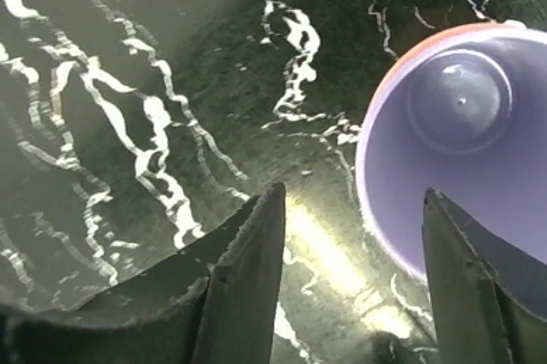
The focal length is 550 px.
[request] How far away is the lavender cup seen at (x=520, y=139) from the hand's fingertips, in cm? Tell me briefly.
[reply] 15.0 cm from the fingertips.
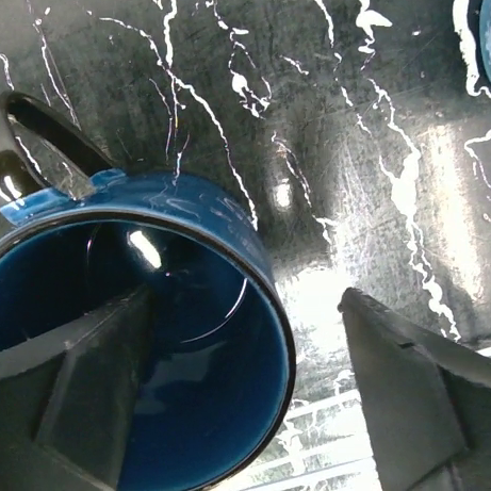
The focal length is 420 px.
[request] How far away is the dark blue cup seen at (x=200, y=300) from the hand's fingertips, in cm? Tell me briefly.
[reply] 3.6 cm from the fingertips.
